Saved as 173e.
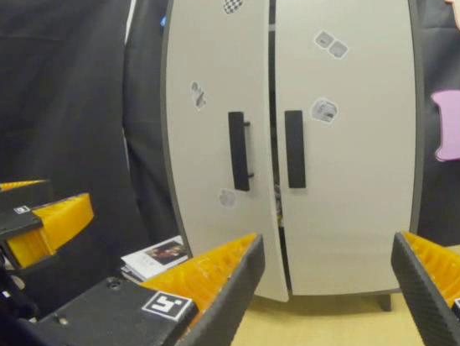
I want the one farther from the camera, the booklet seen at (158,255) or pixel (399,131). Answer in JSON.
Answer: {"estimate": "booklet seen at (158,255)"}
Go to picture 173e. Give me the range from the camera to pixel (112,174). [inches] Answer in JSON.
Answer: {"estimate_in": 45.3}
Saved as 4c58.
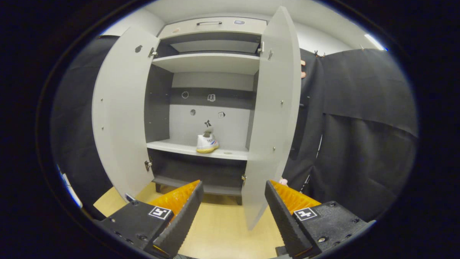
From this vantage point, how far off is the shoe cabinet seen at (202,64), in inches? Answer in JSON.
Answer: {"estimate_in": 19.4}
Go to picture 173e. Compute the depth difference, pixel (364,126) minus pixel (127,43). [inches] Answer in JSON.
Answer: {"estimate_in": -27.5}
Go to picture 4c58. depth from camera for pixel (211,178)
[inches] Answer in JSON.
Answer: {"estimate_in": 23.3}
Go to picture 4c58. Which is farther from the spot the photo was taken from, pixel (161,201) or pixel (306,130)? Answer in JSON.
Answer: {"estimate": "pixel (306,130)"}
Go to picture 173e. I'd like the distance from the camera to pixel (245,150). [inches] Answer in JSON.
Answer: {"estimate_in": 17.9}
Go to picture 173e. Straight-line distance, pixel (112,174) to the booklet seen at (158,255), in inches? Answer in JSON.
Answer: {"estimate_in": 21.1}
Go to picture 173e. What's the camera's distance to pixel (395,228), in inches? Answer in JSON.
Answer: {"estimate_in": 17.7}
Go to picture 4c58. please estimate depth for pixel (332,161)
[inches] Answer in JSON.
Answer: {"estimate_in": 30.2}
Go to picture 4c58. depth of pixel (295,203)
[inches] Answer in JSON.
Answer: {"estimate_in": 3.2}
